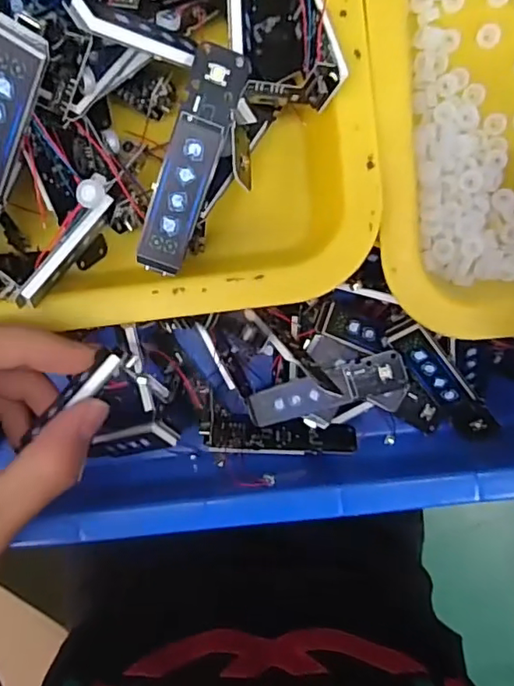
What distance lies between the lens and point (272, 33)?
227mm

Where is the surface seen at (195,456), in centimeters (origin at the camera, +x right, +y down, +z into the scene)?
(-3.5, 6.3, 31.4)

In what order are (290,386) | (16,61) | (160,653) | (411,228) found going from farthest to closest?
(160,653) > (290,386) > (411,228) > (16,61)

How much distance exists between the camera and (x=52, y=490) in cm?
18.6

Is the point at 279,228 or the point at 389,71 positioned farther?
the point at 279,228

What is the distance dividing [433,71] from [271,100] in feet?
0.255

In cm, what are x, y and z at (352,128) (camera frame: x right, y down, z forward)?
(3.4, -7.7, 20.9)

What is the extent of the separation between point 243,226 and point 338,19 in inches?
3.26

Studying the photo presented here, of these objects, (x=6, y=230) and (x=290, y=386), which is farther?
(x=290, y=386)

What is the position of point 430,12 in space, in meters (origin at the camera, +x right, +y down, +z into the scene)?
(0.068, -0.129, 0.229)

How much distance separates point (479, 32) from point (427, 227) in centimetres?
8.0

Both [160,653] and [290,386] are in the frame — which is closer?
[290,386]

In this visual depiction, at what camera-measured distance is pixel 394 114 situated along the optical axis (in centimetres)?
21.0

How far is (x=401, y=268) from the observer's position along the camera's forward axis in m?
0.221

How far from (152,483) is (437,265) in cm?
18.0

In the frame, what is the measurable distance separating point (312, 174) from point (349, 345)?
0.089 metres

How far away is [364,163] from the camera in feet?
0.686

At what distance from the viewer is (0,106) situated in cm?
17.3

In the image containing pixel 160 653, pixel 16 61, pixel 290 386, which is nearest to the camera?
pixel 16 61

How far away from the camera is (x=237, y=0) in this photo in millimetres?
206

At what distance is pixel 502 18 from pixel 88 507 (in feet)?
0.927

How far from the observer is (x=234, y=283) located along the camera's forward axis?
8.34 inches

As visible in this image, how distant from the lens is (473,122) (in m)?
0.234
